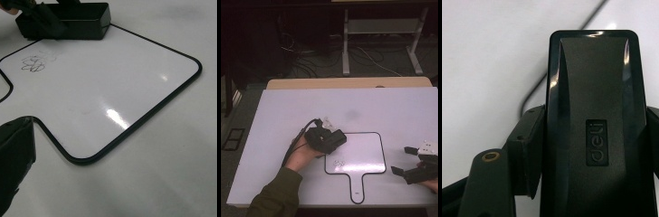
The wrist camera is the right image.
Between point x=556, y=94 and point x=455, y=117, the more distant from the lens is point x=455, y=117.
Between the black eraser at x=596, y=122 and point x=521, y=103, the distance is 6.9 centimeters.
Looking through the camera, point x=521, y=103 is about 13.6 centimeters away.
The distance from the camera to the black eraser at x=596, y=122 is 7.9 centimeters.
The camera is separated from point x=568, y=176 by 7.3 centimeters.
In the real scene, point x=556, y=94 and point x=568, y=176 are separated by 3.5 centimeters, point to point.
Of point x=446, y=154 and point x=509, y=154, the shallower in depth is point x=509, y=154.
